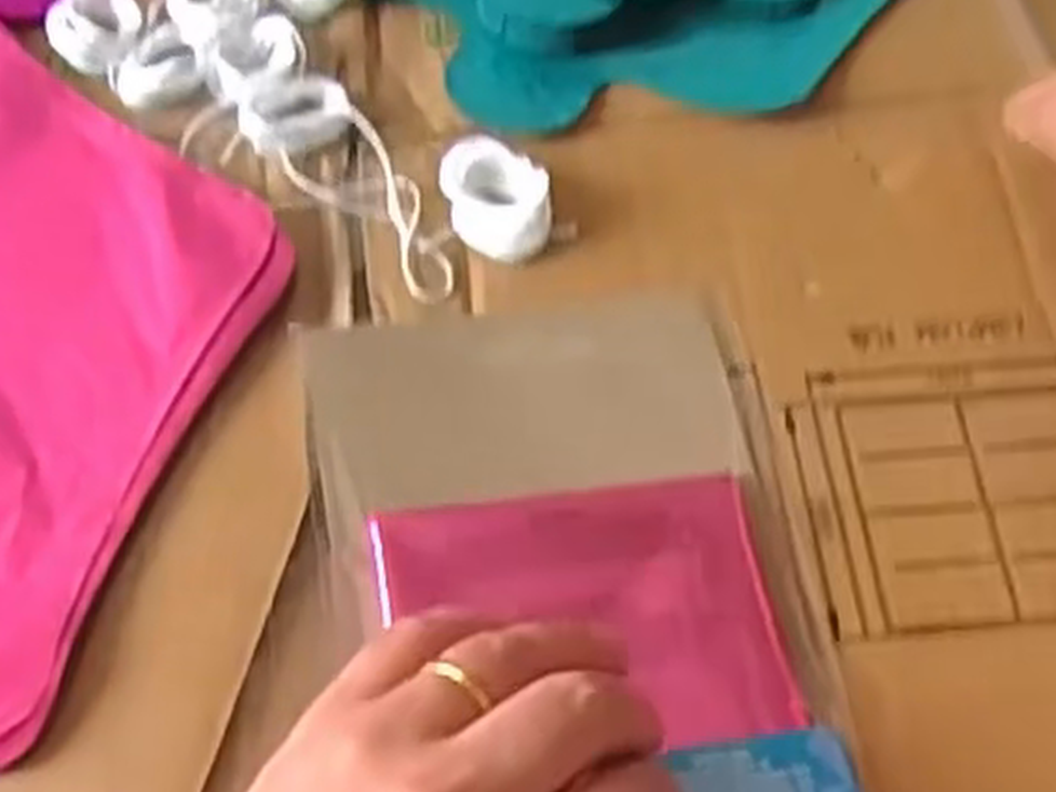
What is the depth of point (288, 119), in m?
0.41
